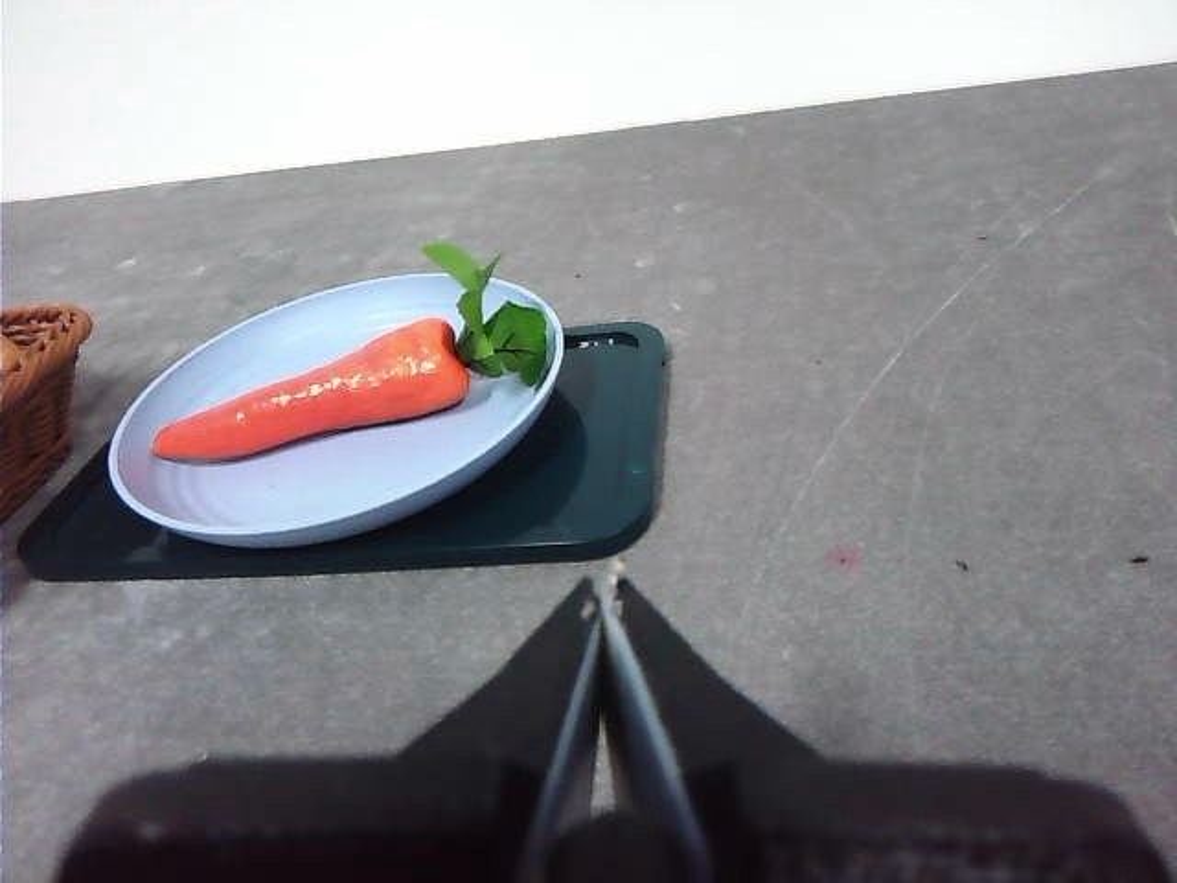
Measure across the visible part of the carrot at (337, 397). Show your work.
Real span ≈ 13.1 cm
Edges: (171, 457), (457, 355)
Span in pixels = √((457 - 171)² + (457 - 355)²) = 304 px
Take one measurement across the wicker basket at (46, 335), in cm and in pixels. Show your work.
Real span ≈ 8.6 cm
Edges: (40, 482), (47, 306)
Span in pixels = √((47 - 40)² + (482 - 306)²) = 176 px
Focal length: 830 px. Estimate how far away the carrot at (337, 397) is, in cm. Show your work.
Depth = focal length × real span / span in pixels = 830 × 13.1 / 304 = 35.8 cm
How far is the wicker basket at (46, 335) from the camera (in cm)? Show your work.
Depth = focal length × real span / span in pixels = 830 × 8.6 / 176 = 40.6 cm
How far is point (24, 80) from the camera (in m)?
0.750
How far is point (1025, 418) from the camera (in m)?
0.321
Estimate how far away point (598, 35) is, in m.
0.672
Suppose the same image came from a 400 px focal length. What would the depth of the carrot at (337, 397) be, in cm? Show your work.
Depth = focal length × real span / span in pixels = 400 × 13.1 / 304 = 17.2 cm
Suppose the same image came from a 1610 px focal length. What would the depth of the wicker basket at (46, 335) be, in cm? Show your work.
Depth = focal length × real span / span in pixels = 1610 × 8.6 / 176 = 78.7 cm
